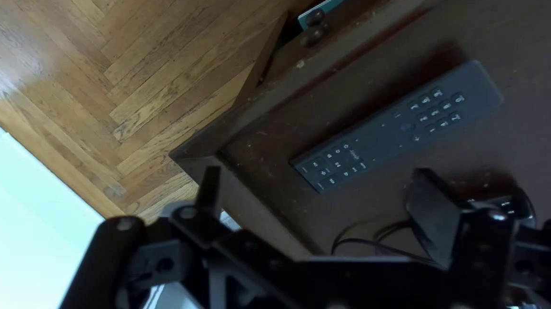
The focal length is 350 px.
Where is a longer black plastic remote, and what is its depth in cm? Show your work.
Pixel: (461, 95)
Edge pixels: (304, 177), (490, 79)
Apparent span = sqrt((490 - 304)^2 + (177 - 79)^2) = 210 px
Actual span ≈ 17.0 cm
Depth = focal length * actual span / apparent span = 350 * 17.0 / 210 = 28.3 cm
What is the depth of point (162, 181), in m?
1.341
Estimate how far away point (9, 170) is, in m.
1.310
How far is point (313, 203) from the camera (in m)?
0.382
